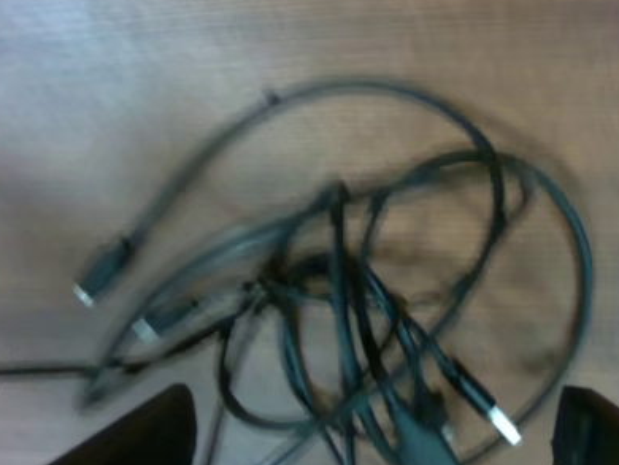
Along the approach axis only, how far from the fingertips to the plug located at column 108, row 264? Roughly 12.4 centimetres.
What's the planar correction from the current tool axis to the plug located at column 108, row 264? The gripper should go 12.1 centimetres to the left and 3.9 centimetres down.
